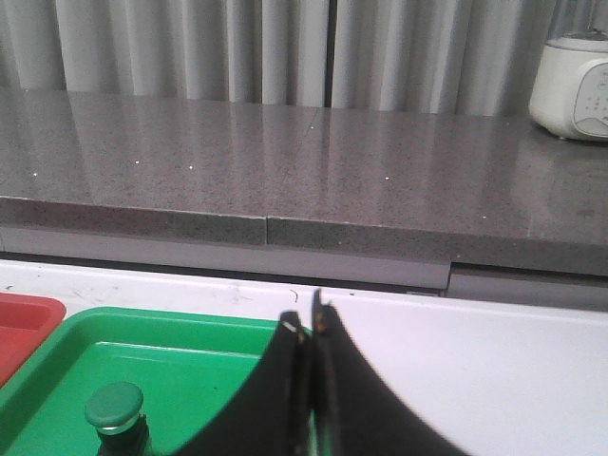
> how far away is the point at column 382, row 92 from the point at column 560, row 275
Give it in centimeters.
The point at column 560, row 275 and the point at column 382, row 92 are 67.3 centimeters apart.
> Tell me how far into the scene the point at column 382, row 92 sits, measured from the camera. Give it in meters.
The estimated depth of the point at column 382, row 92 from the camera is 1.113 meters.
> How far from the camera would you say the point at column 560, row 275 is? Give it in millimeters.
The estimated depth of the point at column 560, row 275 from the camera is 559 millimeters.
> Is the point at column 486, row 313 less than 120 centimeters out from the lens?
Yes
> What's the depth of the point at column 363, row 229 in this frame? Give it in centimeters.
The distance between the lens and the point at column 363, row 229 is 55.1 centimeters.
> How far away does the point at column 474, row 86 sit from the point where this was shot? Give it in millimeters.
The point at column 474, row 86 lies at roughly 1115 millimeters from the camera.
